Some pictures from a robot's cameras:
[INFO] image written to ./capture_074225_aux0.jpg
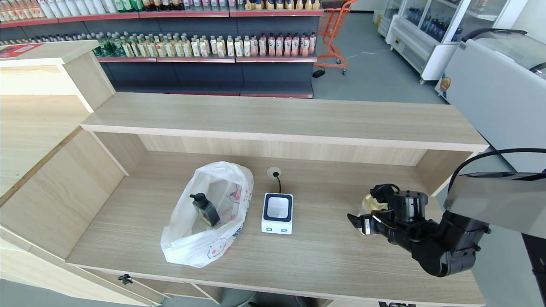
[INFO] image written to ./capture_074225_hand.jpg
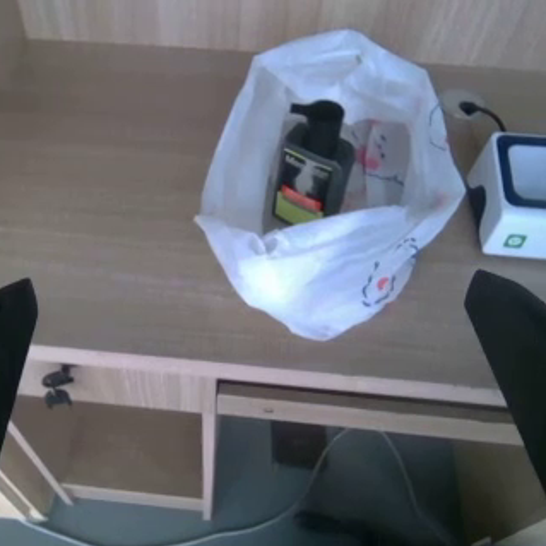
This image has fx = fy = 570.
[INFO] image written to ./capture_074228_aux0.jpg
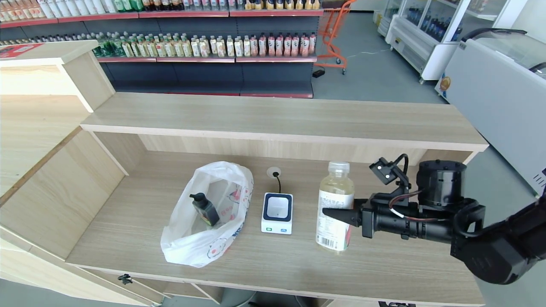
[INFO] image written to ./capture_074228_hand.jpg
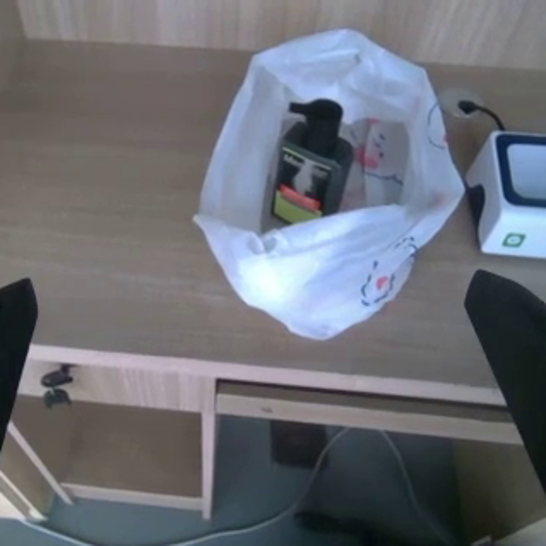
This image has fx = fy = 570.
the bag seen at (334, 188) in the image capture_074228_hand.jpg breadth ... 0.220 meters
